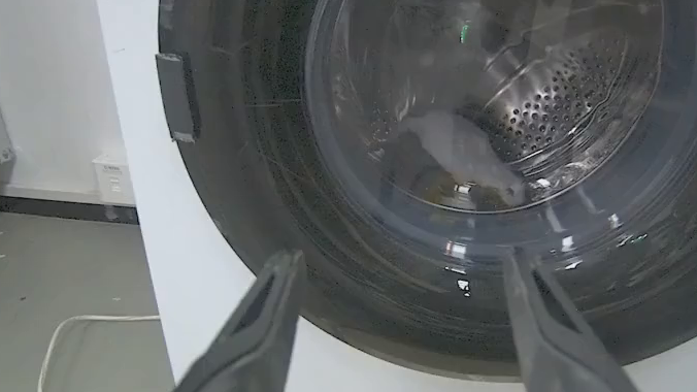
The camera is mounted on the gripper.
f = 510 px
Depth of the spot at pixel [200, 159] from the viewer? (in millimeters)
About 395 mm.
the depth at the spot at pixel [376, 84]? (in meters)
About 0.416 m.
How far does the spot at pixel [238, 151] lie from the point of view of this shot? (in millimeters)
About 393 mm.
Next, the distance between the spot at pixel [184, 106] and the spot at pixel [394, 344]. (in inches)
About 9.8 in.
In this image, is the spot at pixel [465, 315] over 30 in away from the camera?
No.
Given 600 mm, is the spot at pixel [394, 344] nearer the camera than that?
Yes.
